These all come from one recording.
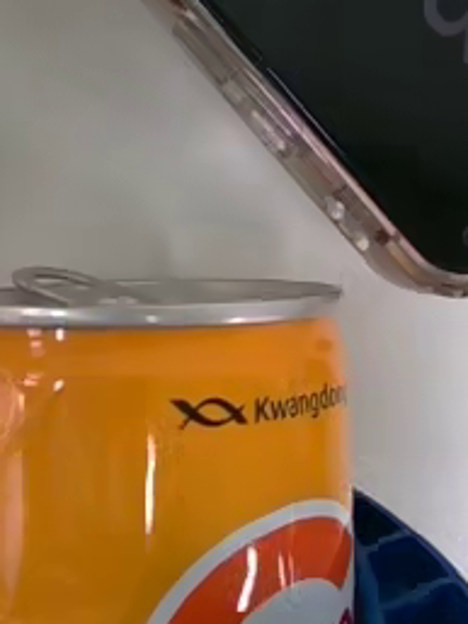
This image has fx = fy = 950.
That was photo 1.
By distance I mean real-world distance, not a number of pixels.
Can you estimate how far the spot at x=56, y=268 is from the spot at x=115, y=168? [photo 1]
1.8 cm

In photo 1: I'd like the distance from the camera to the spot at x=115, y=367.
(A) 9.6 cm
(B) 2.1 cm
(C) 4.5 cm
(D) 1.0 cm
(A)

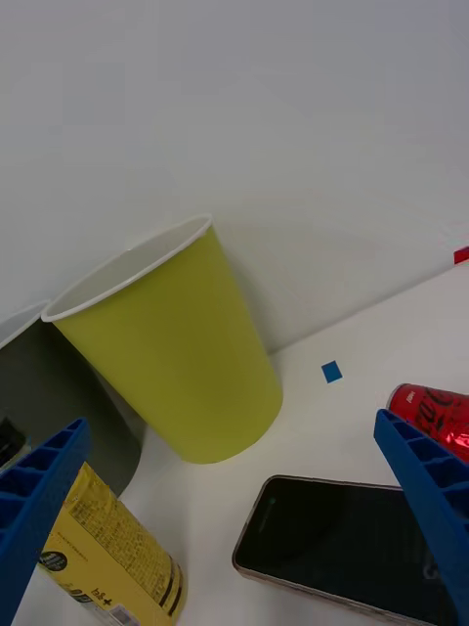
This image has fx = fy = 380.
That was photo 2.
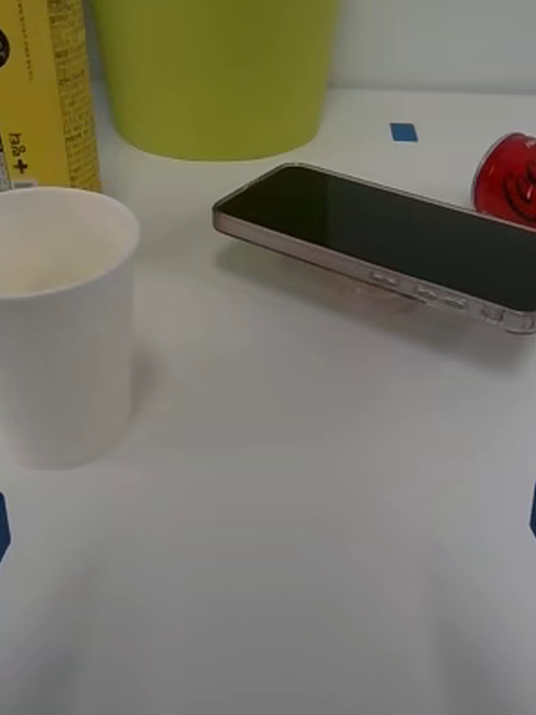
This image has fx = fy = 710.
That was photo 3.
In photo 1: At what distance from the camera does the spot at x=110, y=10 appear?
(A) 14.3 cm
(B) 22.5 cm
(A)

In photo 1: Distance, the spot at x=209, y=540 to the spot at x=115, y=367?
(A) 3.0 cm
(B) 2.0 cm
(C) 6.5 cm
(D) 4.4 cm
(B)

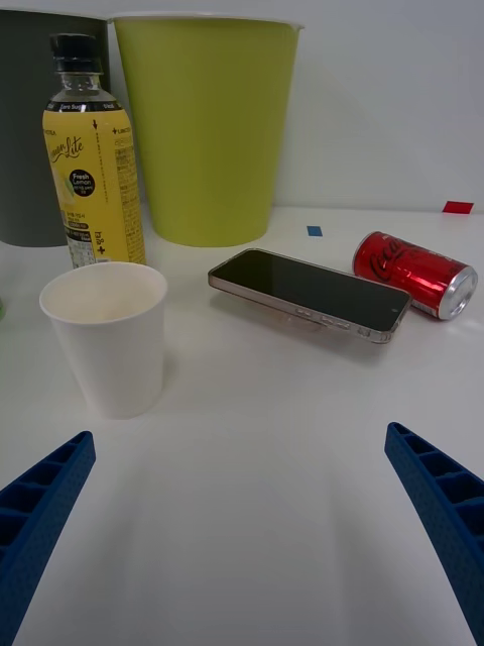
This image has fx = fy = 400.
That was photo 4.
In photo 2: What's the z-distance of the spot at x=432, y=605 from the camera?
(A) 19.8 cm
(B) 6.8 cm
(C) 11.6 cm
(A)

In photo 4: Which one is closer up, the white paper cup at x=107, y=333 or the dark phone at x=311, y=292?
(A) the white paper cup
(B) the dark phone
(A)

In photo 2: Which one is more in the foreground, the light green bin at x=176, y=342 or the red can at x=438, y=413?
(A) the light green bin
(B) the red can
(B)

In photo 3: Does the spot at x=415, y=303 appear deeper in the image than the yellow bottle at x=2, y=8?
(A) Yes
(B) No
(A)

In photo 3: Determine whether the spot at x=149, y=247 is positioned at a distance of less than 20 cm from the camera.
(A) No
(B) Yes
(A)

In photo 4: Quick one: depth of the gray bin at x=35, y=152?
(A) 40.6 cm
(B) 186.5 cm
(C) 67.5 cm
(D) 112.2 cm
(A)

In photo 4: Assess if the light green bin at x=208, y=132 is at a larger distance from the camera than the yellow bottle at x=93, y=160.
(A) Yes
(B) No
(A)

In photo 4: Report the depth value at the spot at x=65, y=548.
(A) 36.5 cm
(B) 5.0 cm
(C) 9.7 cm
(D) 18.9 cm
(D)

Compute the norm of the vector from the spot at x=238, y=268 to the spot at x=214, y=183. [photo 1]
1.4 cm

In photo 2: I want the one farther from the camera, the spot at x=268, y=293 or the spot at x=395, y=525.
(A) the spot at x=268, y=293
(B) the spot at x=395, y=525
(A)

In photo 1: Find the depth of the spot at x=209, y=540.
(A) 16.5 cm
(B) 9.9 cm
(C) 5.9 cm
(B)

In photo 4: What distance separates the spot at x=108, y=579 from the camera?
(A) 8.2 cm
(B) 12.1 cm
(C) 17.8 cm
(C)

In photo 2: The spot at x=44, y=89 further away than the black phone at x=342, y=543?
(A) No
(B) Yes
(B)

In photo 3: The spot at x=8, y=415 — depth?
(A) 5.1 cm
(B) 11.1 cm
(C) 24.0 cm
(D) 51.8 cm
(C)

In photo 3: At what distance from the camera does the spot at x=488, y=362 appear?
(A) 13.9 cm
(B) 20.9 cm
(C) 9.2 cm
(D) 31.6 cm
(D)

